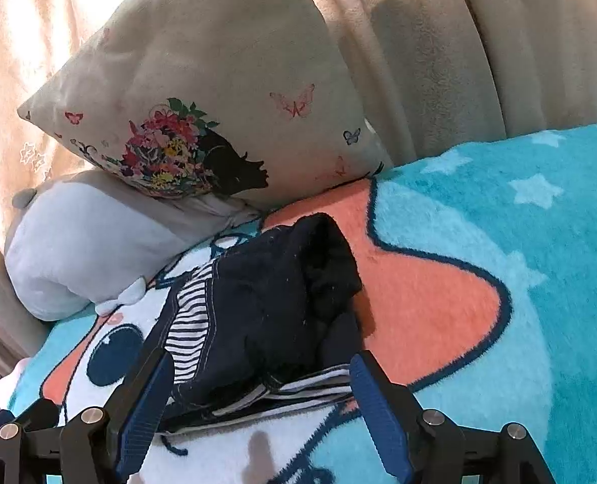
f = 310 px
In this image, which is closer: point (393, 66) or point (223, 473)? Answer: Point (223, 473).
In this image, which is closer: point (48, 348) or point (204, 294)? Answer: Point (204, 294).
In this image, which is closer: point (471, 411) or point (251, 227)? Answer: Point (471, 411).
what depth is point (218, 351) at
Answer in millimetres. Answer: 167 mm.
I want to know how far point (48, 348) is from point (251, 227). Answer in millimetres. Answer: 394 mm.
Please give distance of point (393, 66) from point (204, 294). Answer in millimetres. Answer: 298 mm.
